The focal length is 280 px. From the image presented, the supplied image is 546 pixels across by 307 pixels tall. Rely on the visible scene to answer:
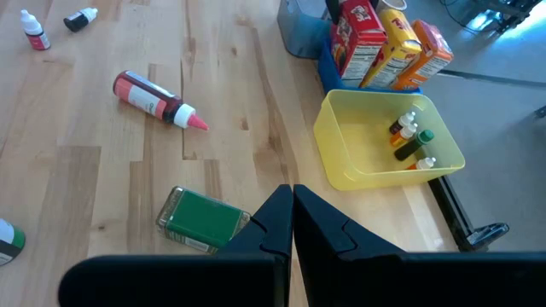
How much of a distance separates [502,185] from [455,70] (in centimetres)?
91.5

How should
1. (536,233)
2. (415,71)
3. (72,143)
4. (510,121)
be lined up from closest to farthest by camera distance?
1. (72,143)
2. (415,71)
3. (536,233)
4. (510,121)

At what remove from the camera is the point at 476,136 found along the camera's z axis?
1711mm

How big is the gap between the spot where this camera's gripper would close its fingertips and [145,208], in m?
0.235

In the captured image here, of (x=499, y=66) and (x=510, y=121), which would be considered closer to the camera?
(x=510, y=121)

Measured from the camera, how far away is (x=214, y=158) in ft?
1.130

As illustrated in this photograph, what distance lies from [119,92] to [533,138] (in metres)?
2.532

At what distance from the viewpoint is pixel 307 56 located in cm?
48.6

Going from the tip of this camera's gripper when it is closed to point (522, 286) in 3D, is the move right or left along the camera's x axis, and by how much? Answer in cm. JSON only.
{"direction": "right", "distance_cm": 2.3}

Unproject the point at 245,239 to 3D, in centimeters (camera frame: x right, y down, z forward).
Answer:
(-0.6, 2.0, 6.4)

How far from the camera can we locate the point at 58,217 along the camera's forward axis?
266 mm

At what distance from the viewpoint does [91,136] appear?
1.032ft

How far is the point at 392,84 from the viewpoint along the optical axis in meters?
0.428

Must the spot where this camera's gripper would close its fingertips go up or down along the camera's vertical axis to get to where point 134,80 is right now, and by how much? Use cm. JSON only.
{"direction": "up", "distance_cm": 10.3}

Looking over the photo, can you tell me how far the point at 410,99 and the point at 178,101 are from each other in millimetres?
333

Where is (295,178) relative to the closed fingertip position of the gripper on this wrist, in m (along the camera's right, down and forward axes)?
(0.021, 0.015, 0.253)

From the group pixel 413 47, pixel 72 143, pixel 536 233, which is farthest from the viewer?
pixel 536 233

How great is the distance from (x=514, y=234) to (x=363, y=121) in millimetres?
1527

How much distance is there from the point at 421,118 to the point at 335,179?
7.10 inches

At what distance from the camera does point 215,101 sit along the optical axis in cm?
38.9

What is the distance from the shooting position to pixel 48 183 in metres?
0.278

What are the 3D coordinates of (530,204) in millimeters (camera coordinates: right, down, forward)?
(1444, 286, 1534)

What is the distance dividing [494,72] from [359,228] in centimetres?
279.5

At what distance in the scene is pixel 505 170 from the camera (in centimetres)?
162.0

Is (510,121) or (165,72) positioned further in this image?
(510,121)

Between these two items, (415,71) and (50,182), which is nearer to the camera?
(50,182)

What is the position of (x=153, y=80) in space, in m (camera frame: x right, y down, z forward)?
(-0.160, -0.099, 0.377)
